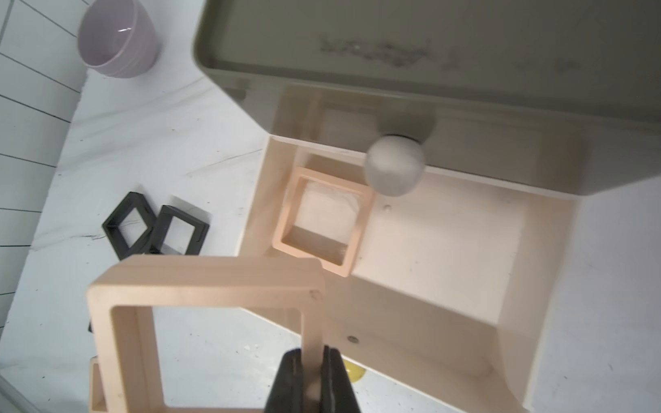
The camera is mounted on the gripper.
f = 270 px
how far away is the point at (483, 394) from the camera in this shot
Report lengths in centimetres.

Roughly 19.4 cm.

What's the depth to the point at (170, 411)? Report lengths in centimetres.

Roughly 10.0 cm.

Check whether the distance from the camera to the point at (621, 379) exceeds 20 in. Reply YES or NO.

NO.

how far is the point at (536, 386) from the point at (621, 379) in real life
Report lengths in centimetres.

Roughly 6.3 cm.

